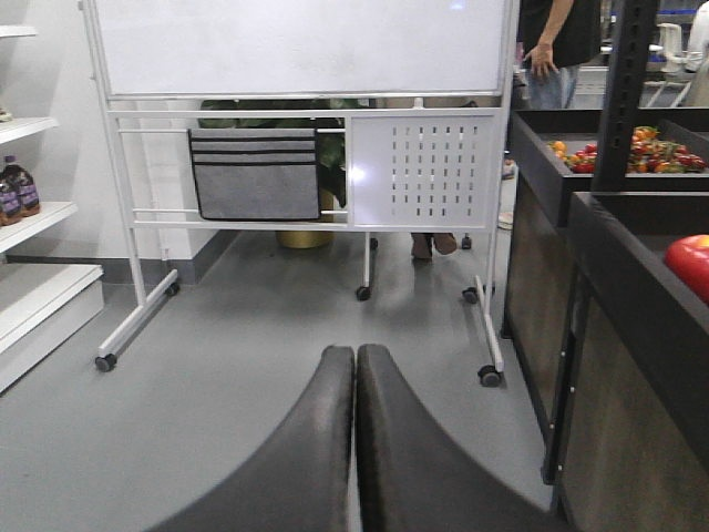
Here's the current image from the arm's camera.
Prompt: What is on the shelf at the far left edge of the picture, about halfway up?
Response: There are dark bottles with purple and orange labels on it.

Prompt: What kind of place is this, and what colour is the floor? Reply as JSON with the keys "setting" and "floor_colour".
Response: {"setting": "indoor room with shelves and display bins", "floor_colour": "grey"}

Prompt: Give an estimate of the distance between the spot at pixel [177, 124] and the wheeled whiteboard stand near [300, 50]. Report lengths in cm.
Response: A straight line from the spot at pixel [177, 124] to the wheeled whiteboard stand near [300, 50] would be 65 centimeters long.

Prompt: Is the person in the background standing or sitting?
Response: The person appears to be standing.

